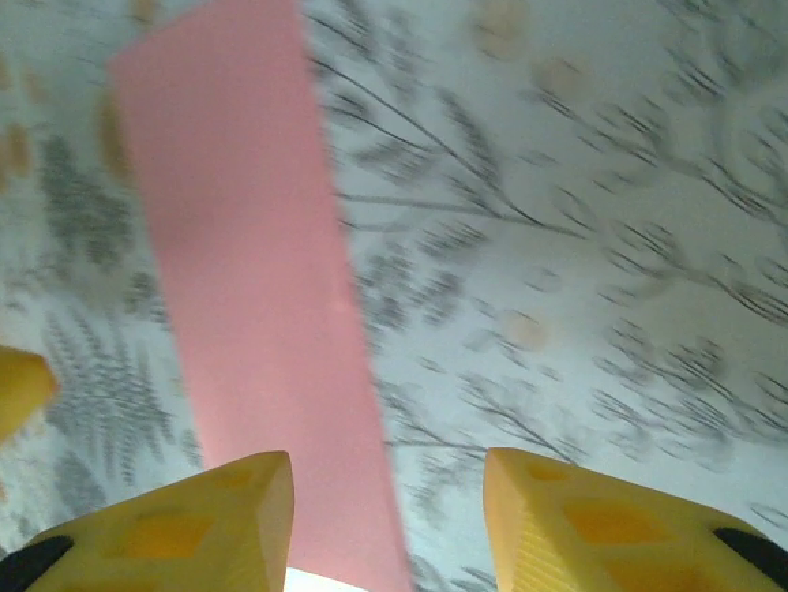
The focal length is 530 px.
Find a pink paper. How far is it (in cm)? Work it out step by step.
Pixel: (217, 101)
Endpoints: (199, 8), (311, 571)
Size in pixels = √((311 - 199)² + (571 - 8)²) = 574 px
True size ≈ 19.8 cm
Depth = focal length · true size / size in pixels = 530 · 19.8 / 574 = 18.3 cm
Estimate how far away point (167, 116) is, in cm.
18.8
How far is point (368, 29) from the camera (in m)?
0.130
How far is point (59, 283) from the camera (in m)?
0.277
